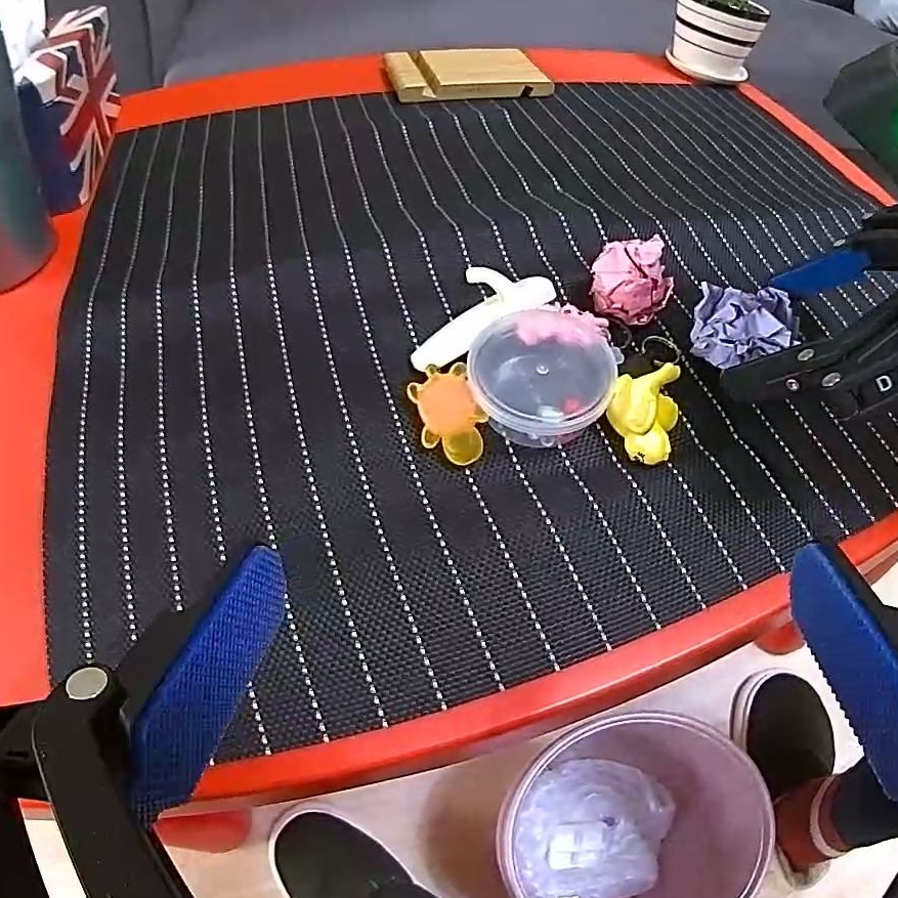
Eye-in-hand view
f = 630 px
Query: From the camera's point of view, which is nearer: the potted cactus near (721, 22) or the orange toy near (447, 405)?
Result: The orange toy
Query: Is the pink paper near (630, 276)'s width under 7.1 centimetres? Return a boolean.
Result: True
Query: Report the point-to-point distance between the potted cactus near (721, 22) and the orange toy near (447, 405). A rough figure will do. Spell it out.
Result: Forty-nine centimetres
